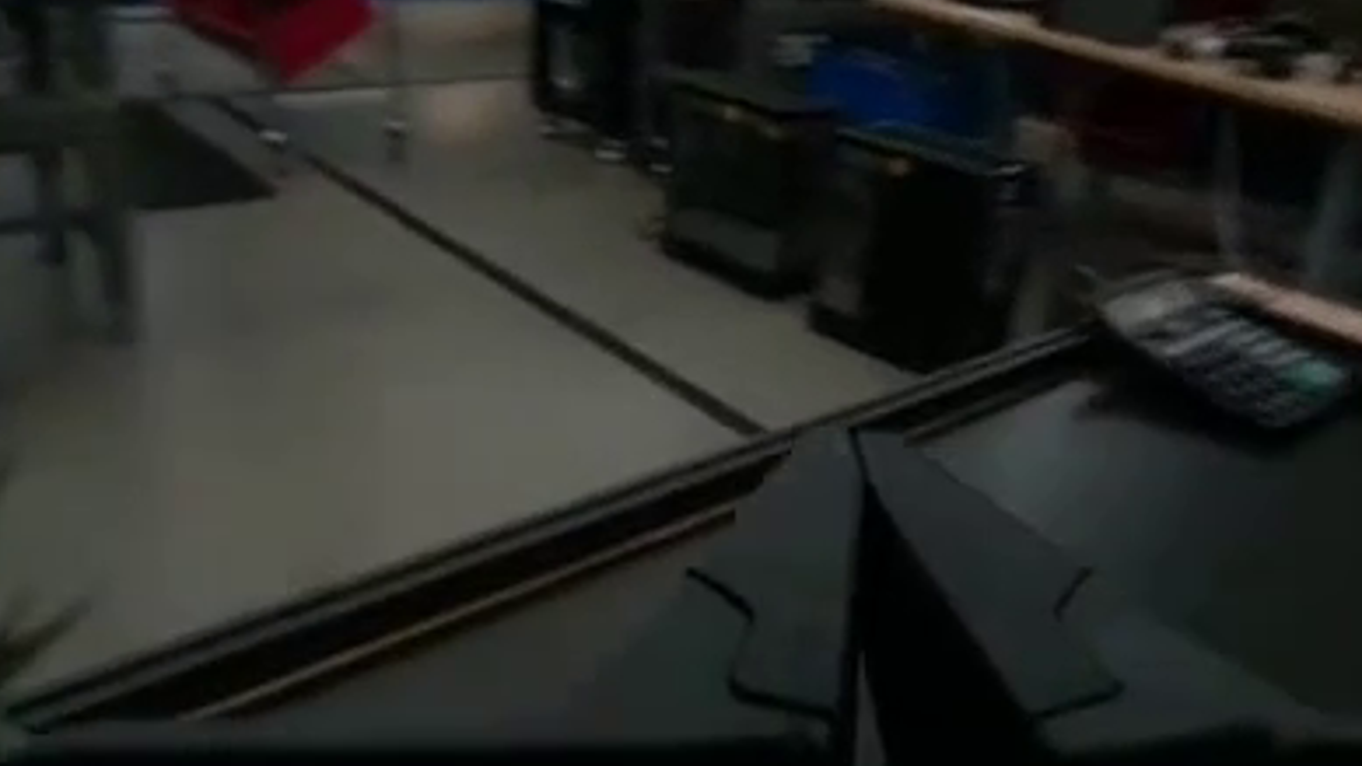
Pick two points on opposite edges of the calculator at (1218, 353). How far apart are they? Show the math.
Real span ≈ 15.1 cm
Edge pixels: (1118, 294), (1323, 415)
Span in the image = sqrt((1323 - 1118)^2 + (415 - 294)^2) = 238 px
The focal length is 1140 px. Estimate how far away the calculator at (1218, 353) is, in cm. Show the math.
Depth = focal length * real span / span in the image = 1140 * 15.1 / 238 = 72.3 cm
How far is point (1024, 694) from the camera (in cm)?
6.1
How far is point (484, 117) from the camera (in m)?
4.593
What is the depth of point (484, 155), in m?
4.121
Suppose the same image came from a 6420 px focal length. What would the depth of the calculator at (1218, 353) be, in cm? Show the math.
Depth = focal length * real span / span in the image = 6420 * 15.1 / 238 = 407.3 cm
